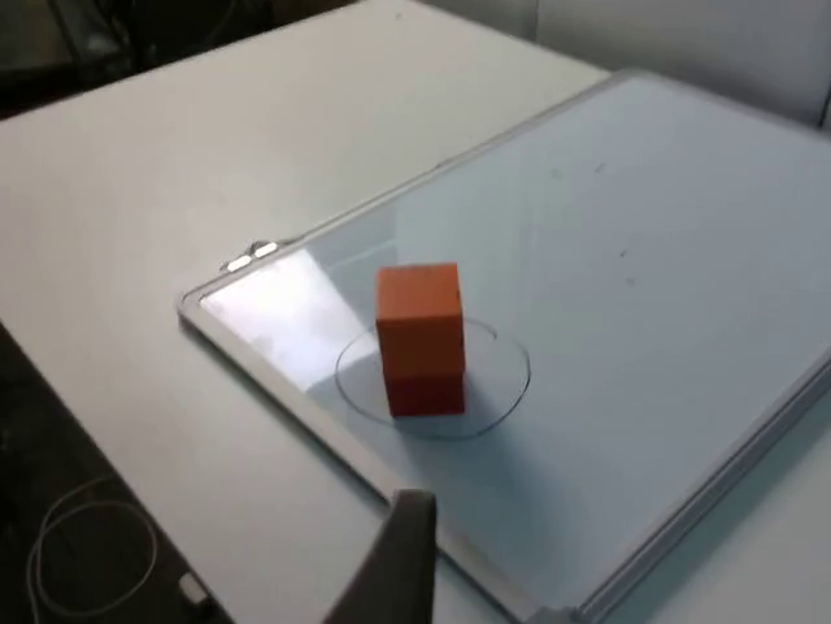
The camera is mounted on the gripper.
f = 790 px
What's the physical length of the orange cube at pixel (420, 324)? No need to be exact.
Approx. 4 inches
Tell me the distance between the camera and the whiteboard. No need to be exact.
Approx. 26 inches
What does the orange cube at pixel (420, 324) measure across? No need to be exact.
Approx. 2 inches
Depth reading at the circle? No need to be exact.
Approx. 21 inches
